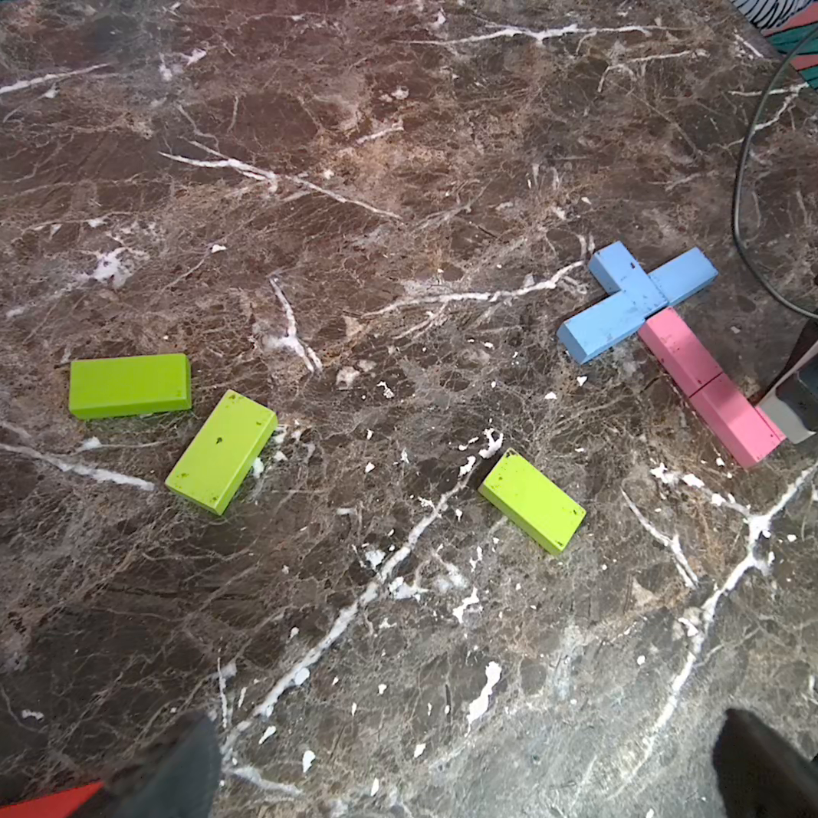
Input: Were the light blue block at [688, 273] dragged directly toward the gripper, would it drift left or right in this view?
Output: left
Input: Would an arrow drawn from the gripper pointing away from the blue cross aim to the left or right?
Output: left
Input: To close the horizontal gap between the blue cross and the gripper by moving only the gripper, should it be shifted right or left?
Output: right
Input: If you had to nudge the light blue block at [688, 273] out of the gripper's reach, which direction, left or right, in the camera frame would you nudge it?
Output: right
